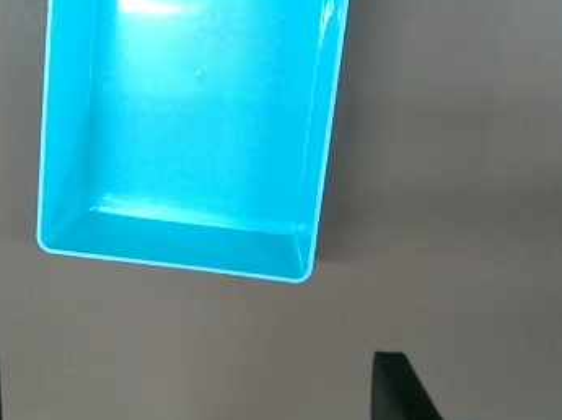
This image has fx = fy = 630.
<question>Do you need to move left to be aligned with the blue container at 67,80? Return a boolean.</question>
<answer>True</answer>
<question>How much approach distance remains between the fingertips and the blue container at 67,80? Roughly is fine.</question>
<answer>41 cm.</answer>
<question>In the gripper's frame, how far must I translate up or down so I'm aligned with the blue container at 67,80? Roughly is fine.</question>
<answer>Up 9 cm.</answer>
